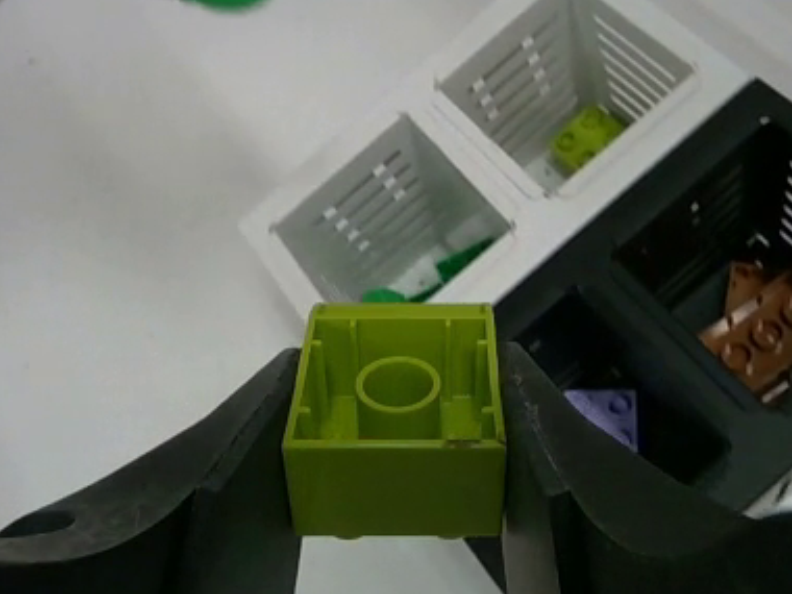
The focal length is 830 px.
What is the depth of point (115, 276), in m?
0.532
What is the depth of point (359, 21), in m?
0.548
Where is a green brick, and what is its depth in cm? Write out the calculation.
Pixel: (394, 428)
Edge pixels: (394, 305), (394, 534)
Size in pixels = 534 - 305 = 229 px
Real size ≈ 3.9 cm
Distance = focal length · real size / size in pixels = 830 · 3.9 / 229 = 14.1 cm
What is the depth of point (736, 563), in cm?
4.0
